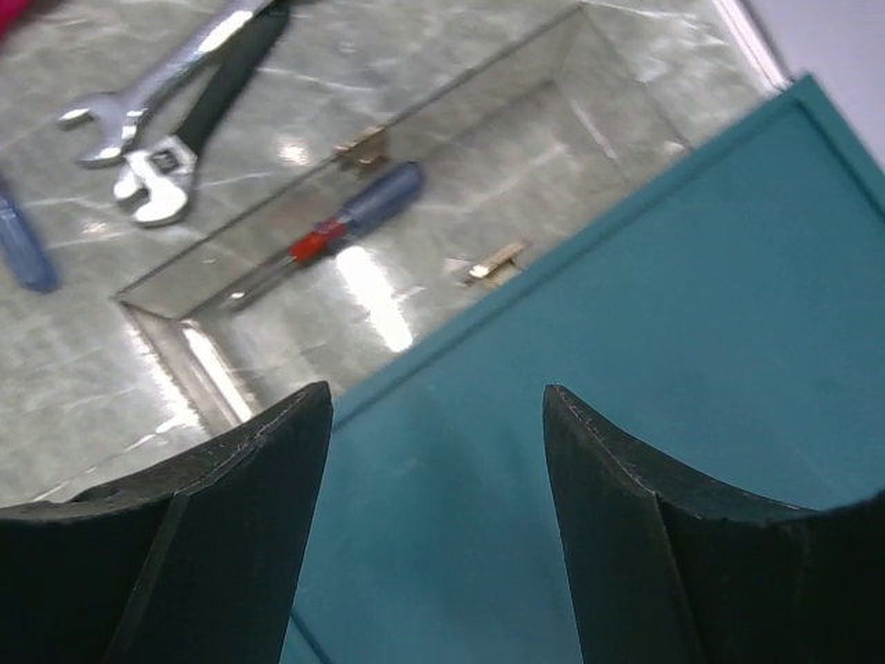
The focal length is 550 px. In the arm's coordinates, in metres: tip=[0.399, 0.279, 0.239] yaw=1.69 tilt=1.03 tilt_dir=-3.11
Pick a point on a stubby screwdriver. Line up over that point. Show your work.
Stubby screwdriver: at (397, 187)
Where the gripper would land: (419, 400)
Offset right in the picture ~ -0.007 m
Offset up in the picture ~ 0.149 m
Picture right, in the arm's axes = (cos(yaw), sin(yaw)) = (cos(1.69), sin(1.69)) = (-0.119, 0.993)
Picture up, in the arm's axes = (-sin(yaw), cos(yaw)) = (-0.993, -0.119)
Move = offset right * picture right + offset up * picture up = -0.007 * (-0.119, 0.993) + 0.149 * (-0.993, -0.119) = (-0.147, -0.025) m
New position = tip + move = (0.399, 0.279) + (-0.147, -0.025) = (0.252, 0.254) m
Distance to move = sqrt((-0.147)**2 + (-0.025)**2) = 0.149 m
Already lined up (within 0.02 m)? 0.149 >= 0.02, so no
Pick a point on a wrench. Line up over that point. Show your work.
Wrench: at (118, 111)
Where the gripper would land: (419, 400)
Offset right in the picture ~ -0.197 m
Offset up in the picture ~ 0.197 m
Picture right, in the arm's axes = (cos(yaw), sin(yaw)) = (cos(1.69), sin(1.69)) = (-0.119, 0.993)
Picture up, in the arm's axes = (-sin(yaw), cos(yaw)) = (-0.993, -0.119)
Move = offset right * picture right + offset up * picture up = -0.197 * (-0.119, 0.993) + 0.197 * (-0.993, -0.119) = (-0.172, -0.219) m
New position = tip + move = (0.399, 0.279) + (-0.172, -0.219) = (0.227, 0.060) m
Distance to move = sqrt((-0.172)**2 + (-0.219)**2) = 0.278 m
Already lined up (within 0.02 m)? 0.278 >= 0.02, so no
